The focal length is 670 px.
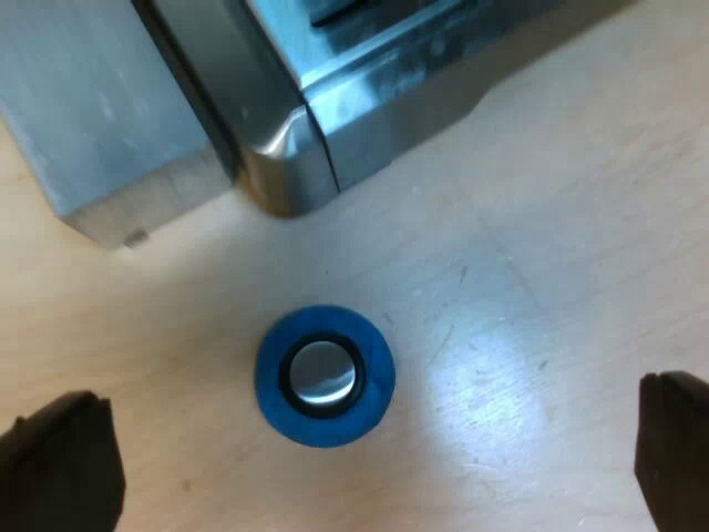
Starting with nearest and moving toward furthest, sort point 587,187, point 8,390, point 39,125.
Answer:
point 39,125
point 8,390
point 587,187

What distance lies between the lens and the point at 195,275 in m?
0.254

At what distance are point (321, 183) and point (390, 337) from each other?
0.214 ft

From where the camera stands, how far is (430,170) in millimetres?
265

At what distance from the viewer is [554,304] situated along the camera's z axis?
26.1 centimetres

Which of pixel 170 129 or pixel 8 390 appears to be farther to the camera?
pixel 8 390

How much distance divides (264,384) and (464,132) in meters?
0.125

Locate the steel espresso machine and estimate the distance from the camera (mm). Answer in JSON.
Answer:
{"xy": [388, 99], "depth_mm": 212}

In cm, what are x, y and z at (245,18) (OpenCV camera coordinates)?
(-3.6, -8.2, 20.9)

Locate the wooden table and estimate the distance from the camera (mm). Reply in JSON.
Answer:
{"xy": [555, 222], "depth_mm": 265}

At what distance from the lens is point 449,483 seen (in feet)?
0.819

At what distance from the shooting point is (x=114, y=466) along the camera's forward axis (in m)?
0.116

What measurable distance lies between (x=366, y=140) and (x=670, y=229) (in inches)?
5.14

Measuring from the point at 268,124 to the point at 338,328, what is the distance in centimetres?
8.1

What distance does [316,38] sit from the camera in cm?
20.7

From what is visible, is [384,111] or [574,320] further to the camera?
[574,320]

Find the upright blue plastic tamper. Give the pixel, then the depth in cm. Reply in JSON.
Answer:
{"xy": [325, 377], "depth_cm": 24.8}

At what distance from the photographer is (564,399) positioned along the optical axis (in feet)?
0.841

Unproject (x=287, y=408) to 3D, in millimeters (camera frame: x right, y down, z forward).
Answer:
(-28, 46, 246)

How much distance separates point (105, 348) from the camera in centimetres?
24.9
